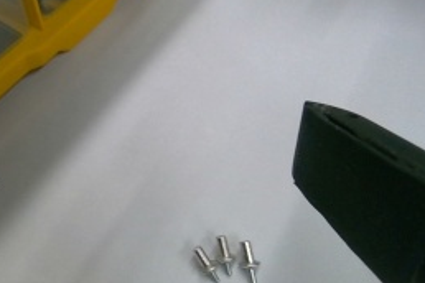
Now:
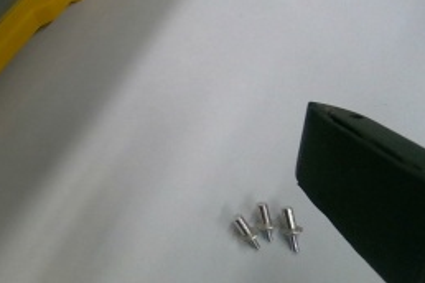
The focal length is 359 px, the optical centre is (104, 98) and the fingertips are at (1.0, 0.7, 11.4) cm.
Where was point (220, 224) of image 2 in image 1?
[181, 257]
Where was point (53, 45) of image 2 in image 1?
[40, 88]
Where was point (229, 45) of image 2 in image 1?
[199, 94]
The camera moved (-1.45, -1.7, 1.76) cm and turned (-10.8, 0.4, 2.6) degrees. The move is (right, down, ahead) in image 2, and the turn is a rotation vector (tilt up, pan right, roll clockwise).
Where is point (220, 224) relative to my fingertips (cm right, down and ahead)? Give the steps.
In image 1: (181, 257)
Lens distortion: small
Corrected for the turn = (181, 257) rotated by (10.8, -0.4, -2.6) degrees = (179, 178)
Disparity in y = 178 - 224 = -46 px
Pixels from centre = 178 - 98 = 80 px
Depth = (focal length · move down - pixels from centre · move ahead) / disparity = (359 · (-1.7) - 80 · 1.76) / (-46) = (-610.3 - 140.8) / (-46) = -751.1 / (-46) = 16.3 cm
Right of the camera = (x - centre x) · depth / focal length = (220 - 104) · 16.3 / 359 = 5.3 cm
Down from the camera = (y - centre y) · depth / focal length = (224 - 98) · 16.3 / 359 = 5.7 cm
Offset = (right, down, depth) - fingertips = (5.3, 5.7, 16.3) - (1.0, 0.7, 11.4) = (4.3, 5.0, 4.9) cm
Between the fingers? no
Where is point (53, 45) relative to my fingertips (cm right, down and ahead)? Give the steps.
In image 1: (40, 88)
Lens distortion: small
Corrected for the turn = (40, 88) rotated by (10.8, -0.4, -2.6) degrees = (34, 22)
Disparity in y = 22 - 45 = -23 px
Pixels from centre = 22 - 98 = -76 px
Depth = (focal length · move down - pixels from centre · move ahead) / disparity = (359 · (-1.7) - (-76) · 1.76) / (-23) = (-610.3 - (-133.76)) / (-23) = -476.54 / (-23) = 20.7 cm
Right of the camera = (x - centre x) · depth / focal length = (53 - 104) · 20.7 / 359 = -2.9 cm
Down from the camera = (y - centre y) · depth / focal length = (45 - 98) · 20.7 / 359 = -3.1 cm
Offset = (right, down, depth) - fingertips = (-2.9, -3.1, 20.7) - (1.0, 0.7, 11.4) = (-3.9, -3.8, 9.3) cm
Between the fingers? no
